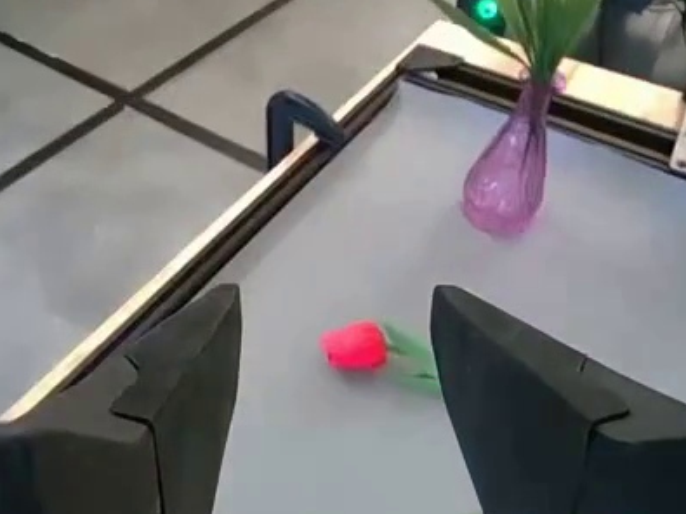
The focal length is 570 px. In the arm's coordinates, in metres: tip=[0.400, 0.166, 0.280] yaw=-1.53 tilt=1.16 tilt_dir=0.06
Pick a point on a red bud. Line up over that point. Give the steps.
Red bud: at (353, 346)
Going straight down, the gripper lands: below the picture
Error right in the picture ≈ 0.024 m
Error up in the picture ≈ 0.160 m
Picture right, in the arm's axes = (cos(yaw), sin(yaw)) = (cos(-1.53), sin(-1.53)) = (0.041, -0.999)
Picture up, in the arm's axes = (-sin(yaw), cos(yaw)) = (0.999, 0.041)
Move = error right × picture right + error up × picture up = 0.024 × (0.041, -0.999) + 0.160 × (0.999, 0.041) = (0.161, -0.017) m
New position = tip + move = (0.400, 0.166) + (0.161, -0.017) = (0.561, 0.149) m
Length of the move = √(0.161² + (-0.017)²) = 0.162 m
Lined up to begin with (within 0.02 m)? 0.162 ≥ 0.02, so no
